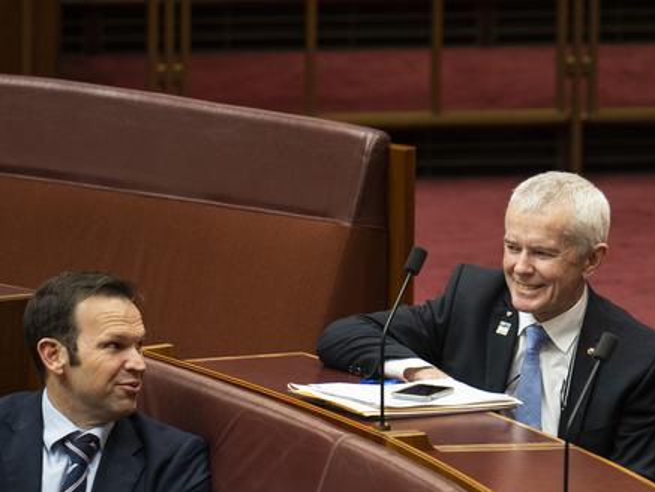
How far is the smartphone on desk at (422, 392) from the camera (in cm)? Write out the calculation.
Edge pixels: (392, 392), (452, 392)
Actual size across the line of sight: about 9.3 cm
Size in the image = 452 - 392 = 60 px
Focal length: about 8930 px
Distance from the camera = focal length * actual size / size in the image = 8930 * 9.3 / 60 = 1384.2 cm
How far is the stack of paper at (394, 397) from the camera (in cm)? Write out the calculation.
Edge pixels: (288, 384), (517, 403)
Actual size across the line of sight: about 36.0 cm
Size in the image = sqrt((517 - 288)^2 + (403 - 384)^2) = 230 px
Distance from the camera = focal length * actual size / size in the image = 8930 * 36.0 / 230 = 1397.7 cm
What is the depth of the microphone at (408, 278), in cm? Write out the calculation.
Edge pixels: (418, 246), (378, 425)
Actual size across the line of sight: about 28.5 cm
Size in the image = sqrt((418 - 378)^2 + (425 - 246)^2) = 183 px
Distance from the camera = focal length * actual size / size in the image = 8930 * 28.5 / 183 = 1390.7 cm
